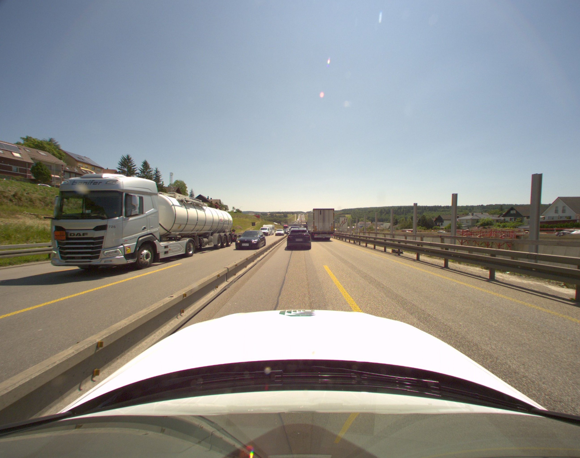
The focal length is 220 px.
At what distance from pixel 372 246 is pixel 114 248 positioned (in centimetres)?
1717

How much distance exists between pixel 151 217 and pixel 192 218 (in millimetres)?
4013

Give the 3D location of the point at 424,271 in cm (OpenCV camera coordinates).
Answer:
(457, 152, 760)

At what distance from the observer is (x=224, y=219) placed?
18.5 m

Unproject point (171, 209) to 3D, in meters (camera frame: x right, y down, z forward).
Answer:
(-6.47, -0.96, 11.41)

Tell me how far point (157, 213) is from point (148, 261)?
2.08 metres

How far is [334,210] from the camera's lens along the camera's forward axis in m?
26.3

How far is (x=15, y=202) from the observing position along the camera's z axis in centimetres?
3184

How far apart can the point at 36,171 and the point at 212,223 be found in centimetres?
5998

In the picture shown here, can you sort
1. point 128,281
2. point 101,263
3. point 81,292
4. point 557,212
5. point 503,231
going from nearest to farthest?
point 81,292 < point 128,281 < point 101,263 < point 503,231 < point 557,212

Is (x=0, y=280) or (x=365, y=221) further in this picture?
(x=365, y=221)

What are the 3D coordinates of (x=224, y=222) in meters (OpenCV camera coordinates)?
(-5.92, -0.47, 18.47)

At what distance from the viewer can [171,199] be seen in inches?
459

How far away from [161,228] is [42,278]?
3.85m

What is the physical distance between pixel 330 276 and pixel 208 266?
5111 mm

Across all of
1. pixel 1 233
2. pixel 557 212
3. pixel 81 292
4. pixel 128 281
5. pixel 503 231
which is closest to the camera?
pixel 81 292

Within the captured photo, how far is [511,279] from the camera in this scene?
6355mm

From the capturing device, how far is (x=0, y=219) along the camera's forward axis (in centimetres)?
2559

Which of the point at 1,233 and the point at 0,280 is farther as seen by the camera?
the point at 1,233

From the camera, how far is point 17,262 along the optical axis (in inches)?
389

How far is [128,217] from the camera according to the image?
325 inches

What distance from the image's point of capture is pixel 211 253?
14.2 metres

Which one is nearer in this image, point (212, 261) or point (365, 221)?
point (212, 261)
